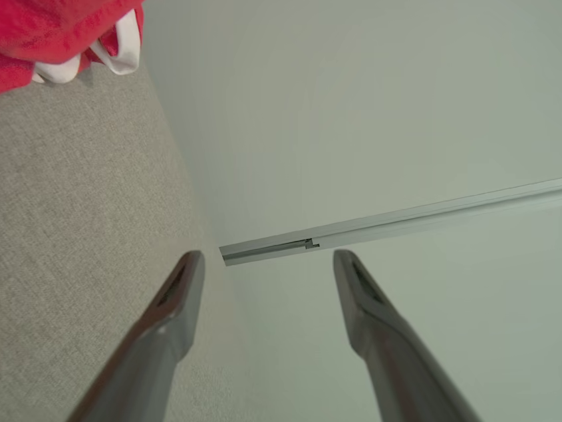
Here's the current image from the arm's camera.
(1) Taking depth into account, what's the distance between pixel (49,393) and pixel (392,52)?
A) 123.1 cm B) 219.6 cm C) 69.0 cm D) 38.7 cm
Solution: C)
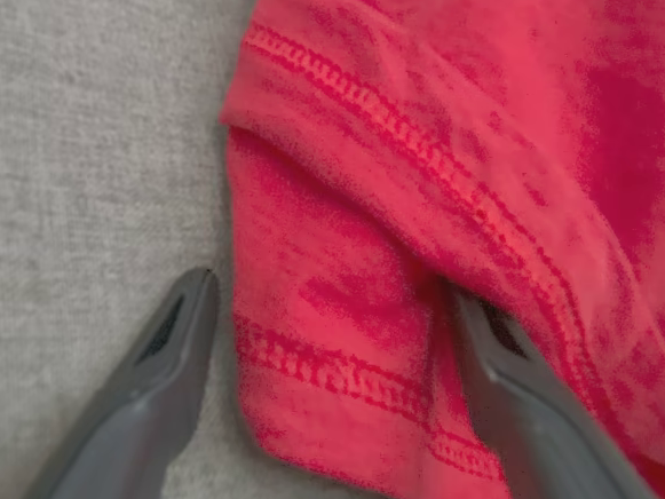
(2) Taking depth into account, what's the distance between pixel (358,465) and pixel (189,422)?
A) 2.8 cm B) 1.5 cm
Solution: A)
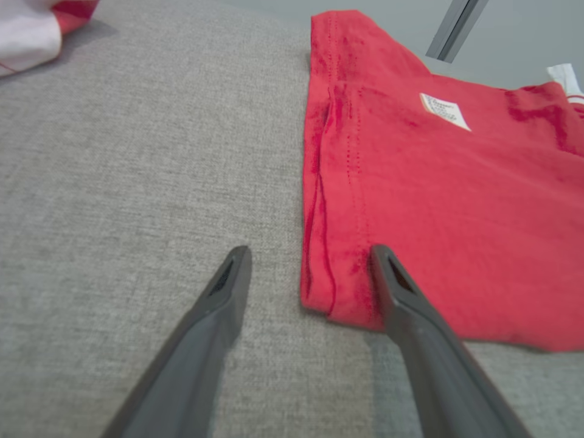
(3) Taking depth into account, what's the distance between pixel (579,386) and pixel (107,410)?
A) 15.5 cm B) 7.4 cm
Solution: A)
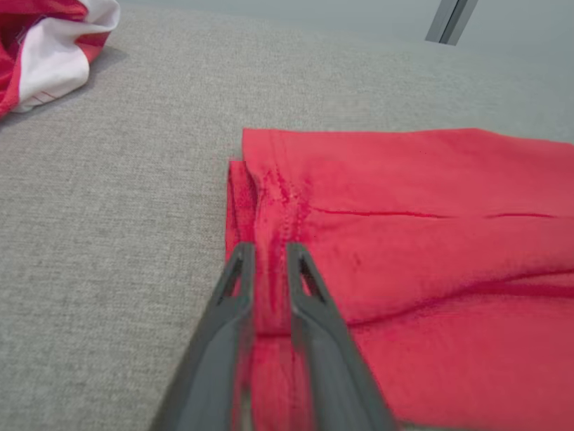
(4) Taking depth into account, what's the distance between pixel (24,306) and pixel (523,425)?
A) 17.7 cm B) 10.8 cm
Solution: A)
